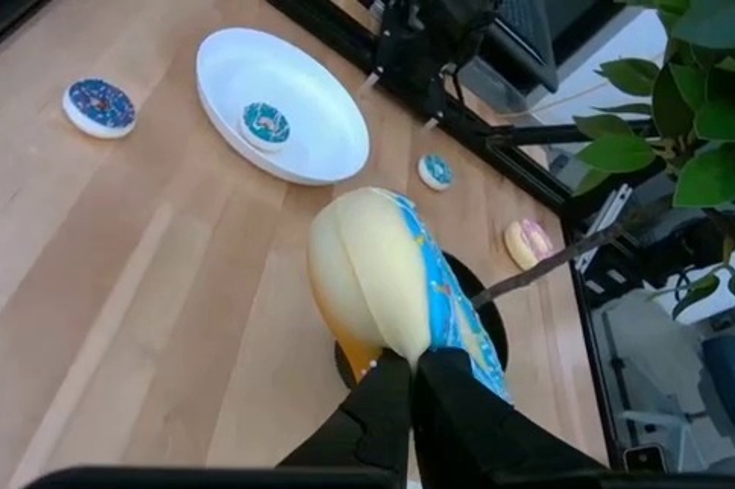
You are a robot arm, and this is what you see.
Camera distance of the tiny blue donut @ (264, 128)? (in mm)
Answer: 466 millimetres.
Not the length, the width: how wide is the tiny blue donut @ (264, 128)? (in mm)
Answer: 46 millimetres.
